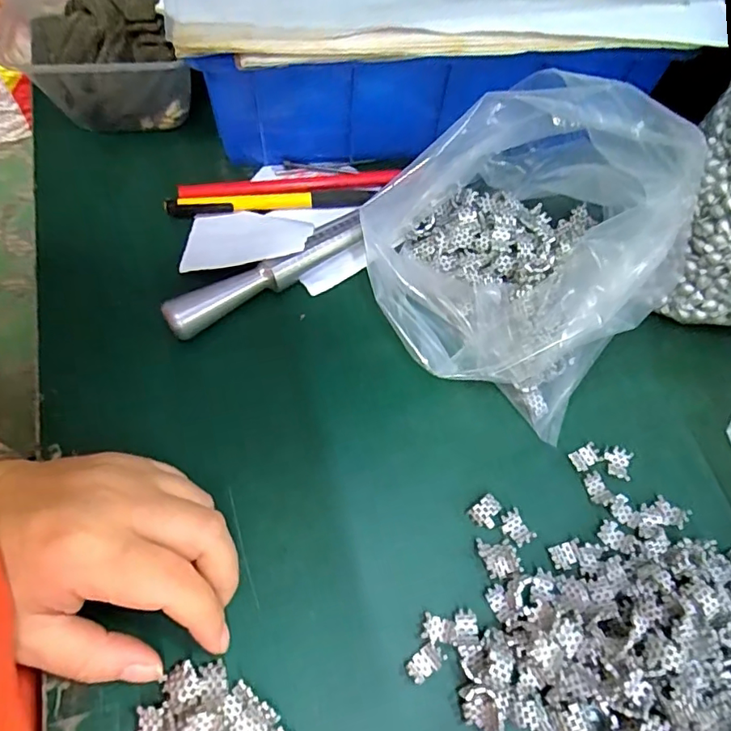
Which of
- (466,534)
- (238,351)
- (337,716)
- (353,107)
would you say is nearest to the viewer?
(337,716)

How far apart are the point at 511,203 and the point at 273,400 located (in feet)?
0.563

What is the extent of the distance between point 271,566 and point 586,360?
0.654 feet

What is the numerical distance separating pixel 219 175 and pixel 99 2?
6.35 inches

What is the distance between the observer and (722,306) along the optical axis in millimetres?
291

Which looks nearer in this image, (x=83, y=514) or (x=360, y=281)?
(x=83, y=514)

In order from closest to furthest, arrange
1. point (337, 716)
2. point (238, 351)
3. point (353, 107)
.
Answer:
point (337, 716) → point (238, 351) → point (353, 107)

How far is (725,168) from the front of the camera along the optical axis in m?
0.266

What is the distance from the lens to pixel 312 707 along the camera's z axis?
0.760ft

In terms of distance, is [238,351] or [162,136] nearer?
[238,351]

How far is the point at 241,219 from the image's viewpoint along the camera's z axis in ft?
1.083

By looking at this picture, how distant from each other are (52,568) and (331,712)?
130 millimetres

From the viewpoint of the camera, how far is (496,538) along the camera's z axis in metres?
0.263

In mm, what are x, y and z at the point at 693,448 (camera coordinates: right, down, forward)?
(178, 45, 292)

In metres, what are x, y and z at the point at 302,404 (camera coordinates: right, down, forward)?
(-0.034, 0.021, 0.289)

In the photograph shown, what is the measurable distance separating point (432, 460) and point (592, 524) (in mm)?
85

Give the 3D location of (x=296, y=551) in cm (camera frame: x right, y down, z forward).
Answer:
(-3.3, 8.9, 25.8)

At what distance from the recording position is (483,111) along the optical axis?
264 mm

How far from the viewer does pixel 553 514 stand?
270 mm

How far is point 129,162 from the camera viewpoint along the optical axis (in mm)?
352

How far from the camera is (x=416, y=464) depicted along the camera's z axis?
278 mm

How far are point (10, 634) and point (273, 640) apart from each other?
102 mm

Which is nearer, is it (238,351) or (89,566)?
(89,566)
